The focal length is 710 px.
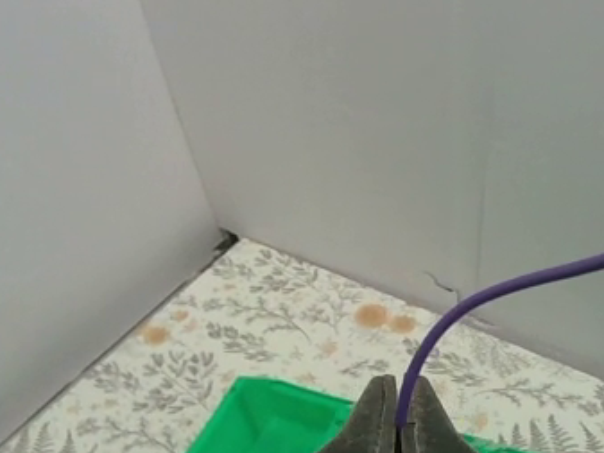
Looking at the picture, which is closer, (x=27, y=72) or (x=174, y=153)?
(x=27, y=72)

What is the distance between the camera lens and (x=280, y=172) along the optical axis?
0.859 meters

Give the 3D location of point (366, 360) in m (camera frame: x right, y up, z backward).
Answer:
(0.072, -0.149, -0.770)

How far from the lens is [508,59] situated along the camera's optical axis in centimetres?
58.5

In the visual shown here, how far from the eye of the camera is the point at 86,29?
785mm

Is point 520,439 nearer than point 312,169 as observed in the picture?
Yes

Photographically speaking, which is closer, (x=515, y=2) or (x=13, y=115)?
(x=515, y=2)

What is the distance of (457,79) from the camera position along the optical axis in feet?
2.057

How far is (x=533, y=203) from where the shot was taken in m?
0.649

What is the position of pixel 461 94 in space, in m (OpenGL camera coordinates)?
(0.144, 0.118, -0.633)

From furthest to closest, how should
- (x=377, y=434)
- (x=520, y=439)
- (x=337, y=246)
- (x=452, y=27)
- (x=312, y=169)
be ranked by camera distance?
(x=337, y=246) > (x=312, y=169) > (x=520, y=439) > (x=452, y=27) > (x=377, y=434)

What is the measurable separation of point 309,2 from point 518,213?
0.280 meters

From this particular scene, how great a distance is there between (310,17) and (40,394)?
21.00 inches

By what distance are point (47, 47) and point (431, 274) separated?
458 mm

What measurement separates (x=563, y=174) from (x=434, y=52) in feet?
0.514

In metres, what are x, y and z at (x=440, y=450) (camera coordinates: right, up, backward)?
(0.019, -0.032, -0.096)

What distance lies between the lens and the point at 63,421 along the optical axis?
2.571 ft

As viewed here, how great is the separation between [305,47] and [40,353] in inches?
18.12

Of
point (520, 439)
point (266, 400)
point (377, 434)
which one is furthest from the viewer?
point (266, 400)

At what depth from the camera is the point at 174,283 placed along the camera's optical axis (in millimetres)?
989

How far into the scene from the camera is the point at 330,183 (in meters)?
0.817

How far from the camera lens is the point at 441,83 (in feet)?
2.102

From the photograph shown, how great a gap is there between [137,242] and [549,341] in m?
0.516
